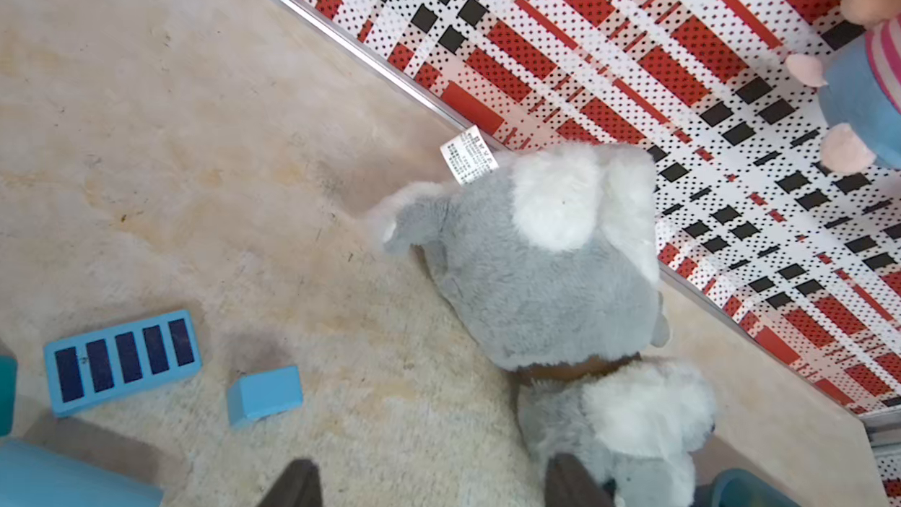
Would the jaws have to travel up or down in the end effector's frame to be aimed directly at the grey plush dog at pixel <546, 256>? Down
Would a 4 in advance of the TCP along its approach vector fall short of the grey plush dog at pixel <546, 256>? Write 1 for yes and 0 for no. 1
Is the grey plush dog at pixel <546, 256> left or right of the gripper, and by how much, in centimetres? Right by 6.7 cm
